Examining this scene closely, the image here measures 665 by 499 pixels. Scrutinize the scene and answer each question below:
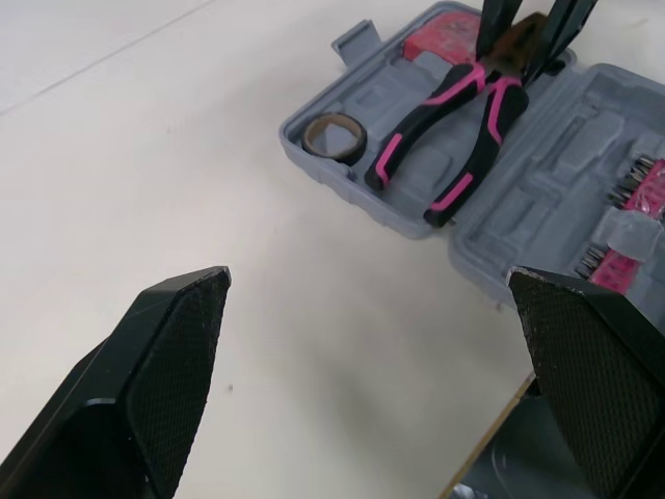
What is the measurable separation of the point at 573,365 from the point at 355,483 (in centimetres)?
13.4

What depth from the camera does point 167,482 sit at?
66 millimetres

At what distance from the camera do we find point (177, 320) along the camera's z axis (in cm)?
7.0

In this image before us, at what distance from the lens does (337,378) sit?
199 mm

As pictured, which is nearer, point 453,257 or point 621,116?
point 453,257

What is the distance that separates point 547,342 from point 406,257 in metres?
0.147

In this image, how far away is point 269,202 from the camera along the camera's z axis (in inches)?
10.04

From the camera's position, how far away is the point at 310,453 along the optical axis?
7.18 inches

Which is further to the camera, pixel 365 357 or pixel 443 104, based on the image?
pixel 443 104

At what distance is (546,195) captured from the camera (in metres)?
0.242

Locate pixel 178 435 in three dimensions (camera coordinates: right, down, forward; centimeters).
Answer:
(-2.7, 3.3, 7.0)

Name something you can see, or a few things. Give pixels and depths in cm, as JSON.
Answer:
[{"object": "red tape measure", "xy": [441, 42], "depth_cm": 30.1}, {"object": "brown tape roll", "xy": [330, 156], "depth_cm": 25.8}]

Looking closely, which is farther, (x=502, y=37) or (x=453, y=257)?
(x=502, y=37)

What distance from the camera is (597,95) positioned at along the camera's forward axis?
0.924 feet

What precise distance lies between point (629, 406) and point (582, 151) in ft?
0.771

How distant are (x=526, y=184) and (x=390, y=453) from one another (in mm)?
172

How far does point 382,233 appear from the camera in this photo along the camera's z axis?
239 mm

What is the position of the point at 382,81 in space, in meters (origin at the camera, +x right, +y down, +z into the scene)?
(0.036, -0.123, 0.299)
